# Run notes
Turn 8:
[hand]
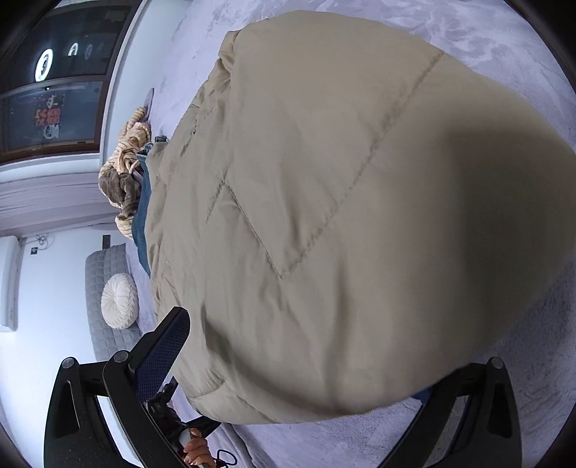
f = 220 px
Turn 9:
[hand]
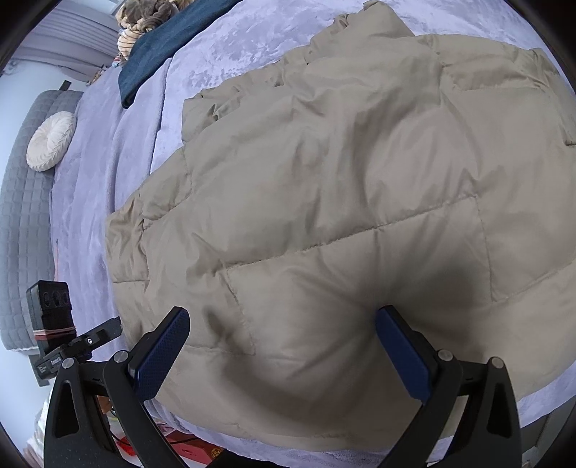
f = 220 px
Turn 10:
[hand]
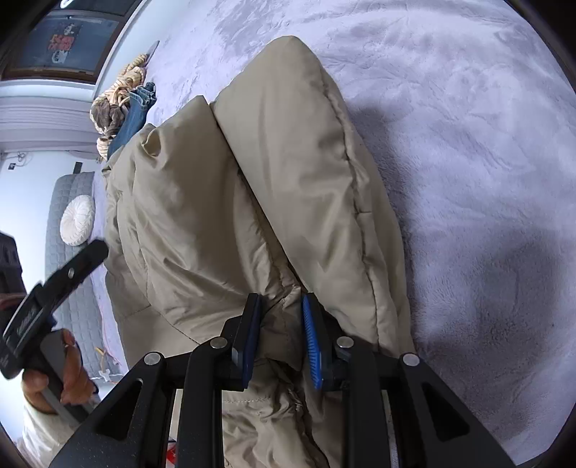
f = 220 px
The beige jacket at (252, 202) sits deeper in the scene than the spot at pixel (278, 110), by 37 millimetres.
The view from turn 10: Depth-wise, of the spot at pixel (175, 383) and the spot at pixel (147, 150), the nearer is the spot at pixel (175, 383).
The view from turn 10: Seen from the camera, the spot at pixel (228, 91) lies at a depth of 120 millimetres.
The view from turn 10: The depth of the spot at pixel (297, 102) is 87 millimetres.
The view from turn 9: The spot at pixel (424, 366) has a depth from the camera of 62 millimetres.
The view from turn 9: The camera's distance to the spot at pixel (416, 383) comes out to 64 millimetres.
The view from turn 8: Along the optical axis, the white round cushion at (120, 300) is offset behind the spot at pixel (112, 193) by 440 millimetres.
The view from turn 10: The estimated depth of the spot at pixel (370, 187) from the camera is 87 millimetres.
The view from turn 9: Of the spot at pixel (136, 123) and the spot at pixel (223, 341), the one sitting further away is the spot at pixel (136, 123).
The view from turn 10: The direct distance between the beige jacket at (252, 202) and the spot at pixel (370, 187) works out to 69 millimetres.
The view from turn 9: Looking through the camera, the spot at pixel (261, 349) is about 126 millimetres away.
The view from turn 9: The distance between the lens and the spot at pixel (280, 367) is 119 millimetres.
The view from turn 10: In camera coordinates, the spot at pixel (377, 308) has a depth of 82 millimetres.
